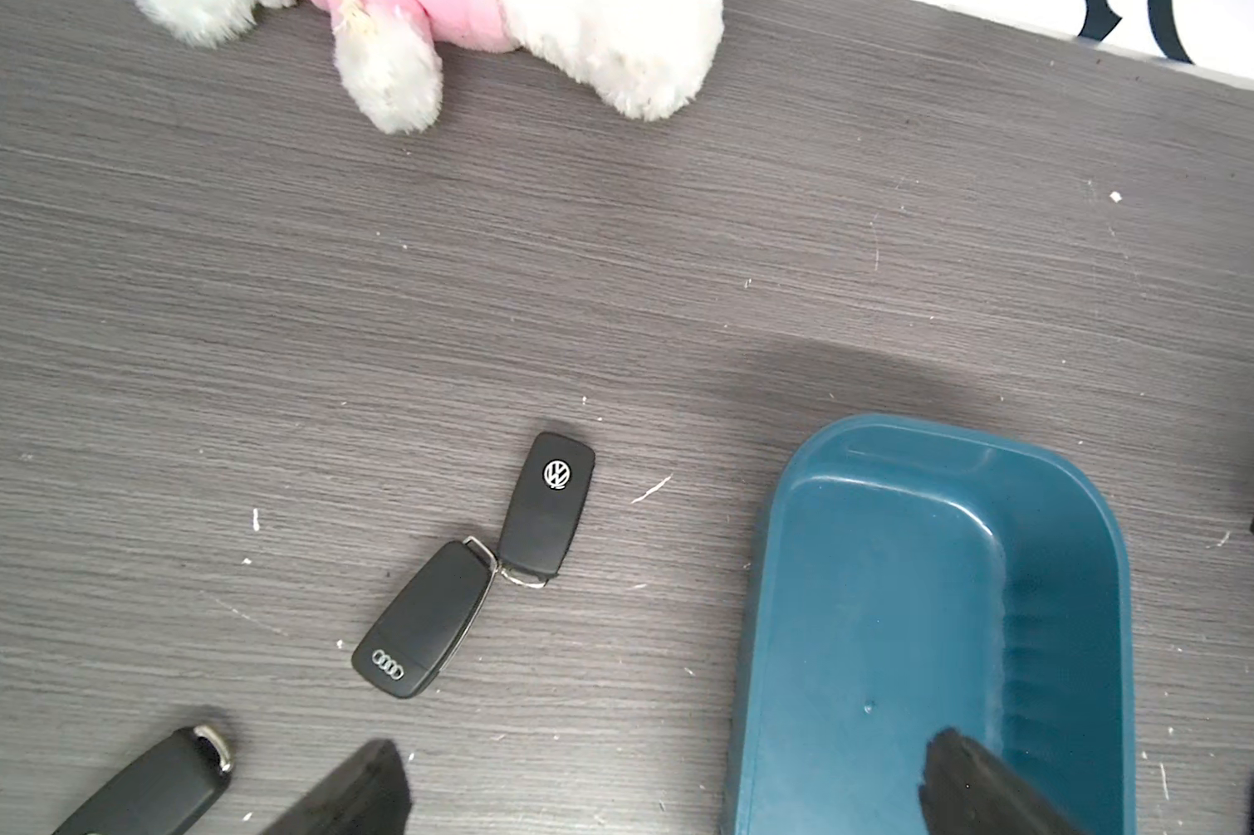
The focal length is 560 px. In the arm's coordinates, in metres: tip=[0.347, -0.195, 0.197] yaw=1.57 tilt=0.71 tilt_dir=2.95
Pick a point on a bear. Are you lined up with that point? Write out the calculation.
Bear: at (536, 31)
Going straight down, the gripper lands at: (596, 659)
Offset right in the image ≈ -0.036 m
Offset up in the image ≈ 0.276 m
Image right, in the arm's axes = (cos(yaw), sin(yaw)) = (cos(1.57), sin(1.57)) = (0.001, 1.000)
Image up, in the arm's axes = (-sin(yaw), cos(yaw)) = (-1.000, 0.001)
Move = offset right * image right + offset up * image up = -0.036 * (0.001, 1.000) + 0.276 * (-1.000, 0.001) = (-0.276, -0.036) m
New position = tip + move = (0.347, -0.195) + (-0.276, -0.036) = (0.071, -0.231) m
Length of the move = sqrt((-0.276)^2 + (-0.036)^2) = 0.278 m
Lined up (within 0.02 m)? 0.278 >= 0.02, so no
